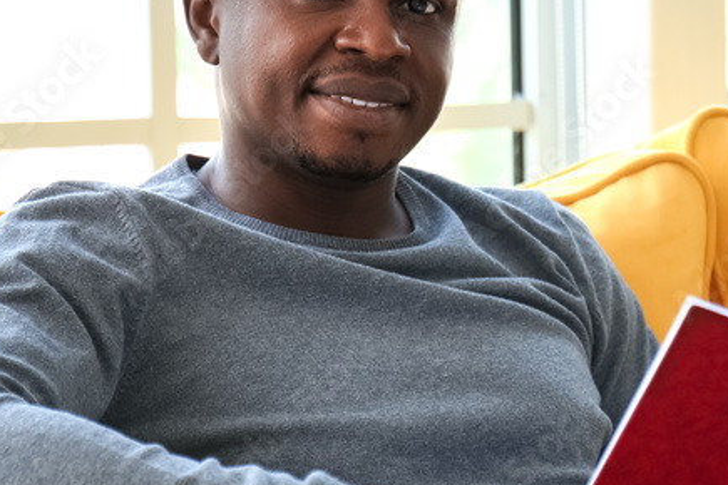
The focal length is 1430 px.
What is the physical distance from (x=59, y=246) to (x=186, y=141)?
2.85 feet

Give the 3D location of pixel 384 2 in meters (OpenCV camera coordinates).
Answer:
(0.02, -0.20, 1.17)

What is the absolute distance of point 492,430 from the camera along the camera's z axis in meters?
1.09

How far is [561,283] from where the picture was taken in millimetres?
1278

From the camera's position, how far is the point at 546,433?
44.2 inches

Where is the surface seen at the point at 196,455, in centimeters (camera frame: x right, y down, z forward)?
(-12, 16, 105)

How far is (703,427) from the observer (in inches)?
30.9

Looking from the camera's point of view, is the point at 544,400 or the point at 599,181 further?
the point at 599,181

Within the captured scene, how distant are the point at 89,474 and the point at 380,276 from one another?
39 centimetres

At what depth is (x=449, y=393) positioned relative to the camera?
1097 mm

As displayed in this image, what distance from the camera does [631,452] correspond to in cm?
79

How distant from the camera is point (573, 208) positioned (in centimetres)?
145

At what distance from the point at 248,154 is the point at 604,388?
0.39m

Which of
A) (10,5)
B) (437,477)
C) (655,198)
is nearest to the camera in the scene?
(437,477)

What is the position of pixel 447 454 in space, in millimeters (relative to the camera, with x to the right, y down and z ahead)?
(63, 158, 1072)

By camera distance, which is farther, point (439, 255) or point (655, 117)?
point (655, 117)

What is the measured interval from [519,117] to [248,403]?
3.61 feet

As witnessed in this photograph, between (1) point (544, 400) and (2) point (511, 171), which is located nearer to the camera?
(1) point (544, 400)

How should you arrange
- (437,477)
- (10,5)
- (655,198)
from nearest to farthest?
(437,477) < (655,198) < (10,5)

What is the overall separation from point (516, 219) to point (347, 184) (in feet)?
0.62

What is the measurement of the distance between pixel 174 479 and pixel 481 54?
135 centimetres

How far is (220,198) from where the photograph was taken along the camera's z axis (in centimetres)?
123

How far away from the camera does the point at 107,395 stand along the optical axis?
1.00 metres
